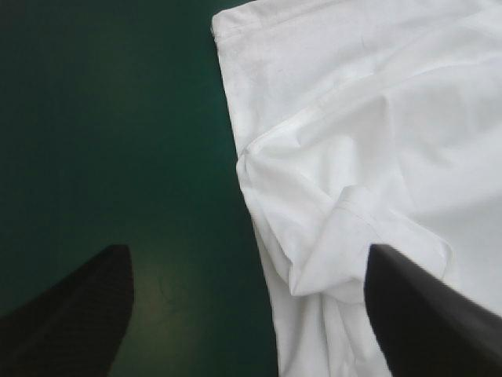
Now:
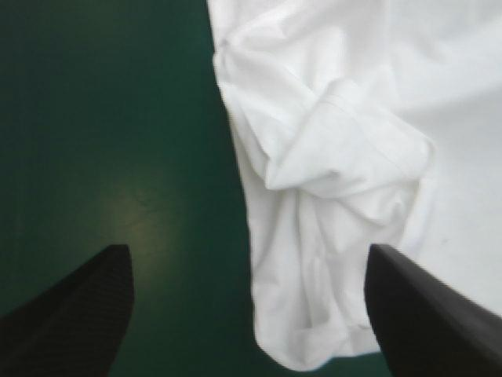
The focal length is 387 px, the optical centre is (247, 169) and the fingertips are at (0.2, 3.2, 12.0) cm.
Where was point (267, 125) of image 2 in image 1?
[288, 229]
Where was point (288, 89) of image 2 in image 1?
[306, 195]
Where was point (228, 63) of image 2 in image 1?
[249, 169]
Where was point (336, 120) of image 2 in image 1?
[353, 226]
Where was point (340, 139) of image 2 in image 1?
[359, 245]
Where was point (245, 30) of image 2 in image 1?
[263, 139]
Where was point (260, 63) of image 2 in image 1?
[279, 170]
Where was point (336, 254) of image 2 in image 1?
[364, 361]
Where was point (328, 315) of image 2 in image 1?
out of view
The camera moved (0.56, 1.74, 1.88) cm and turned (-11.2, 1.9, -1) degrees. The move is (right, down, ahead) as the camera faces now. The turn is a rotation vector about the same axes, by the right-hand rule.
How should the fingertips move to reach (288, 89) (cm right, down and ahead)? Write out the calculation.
In image 1: (306, 195)
Lens distortion: small
Without the rotation = (306, 195) rotated by (11.2, -1.9, 1) degrees = (293, 120)
Disparity in y = 120 - 89 = 31 px
Pixels from centre = 120 - 169 = -49 px
Depth = (focal length * move down - pixels from centre * move ahead) / disparity = (387 * 1.74 - (-49) * 1.88) / 31 = (673.38 - (-92.12)) / 31 = 765.5 / 31 = 24.7 cm
Right of the camera = (x - centre x) * depth / focal length = (288 - 247) * 24.7 / 387 = 2.6 cm
Down from the camera = (y - centre y) * depth / focal length = (89 - 169) * 24.7 / 387 = -5.1 cm
Offset = (right, down, depth) - fingertips = (2.6, -5.1, 24.7) - (0.2, 3.2, 12.0) = (2.4, -8.3, 12.7) cm
If I closed now, would that point be between the fingertips? no
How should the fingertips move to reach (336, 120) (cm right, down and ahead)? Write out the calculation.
In image 1: (353, 226)
Lens distortion: small
Without the rotation = (353, 226) rotated by (11.2, -1.9, 1) degrees = (338, 151)
Disparity in y = 151 - 120 = 31 px
Pixels from centre = 151 - 169 = -18 px
Depth = (focal length * move down - pixels from centre * move ahead) / disparity = (387 * 1.74 - (-18) * 1.88) / 31 = (673.38 - (-33.84)) / 31 = 707.22 / 31 = 22.8 cm
Right of the camera = (x - centre x) * depth / focal length = (336 - 247) * 22.8 / 387 = 5.2 cm
Down from the camera = (y - centre y) * depth / focal length = (120 - 169) * 22.8 / 387 = -2.9 cm
Offset = (right, down, depth) - fingertips = (5.2, -2.9, 22.8) - (0.2, 3.2, 12.0) = (5.0, -6.1, 10.8) cm
If I closed now, would that point be between the fingertips? no
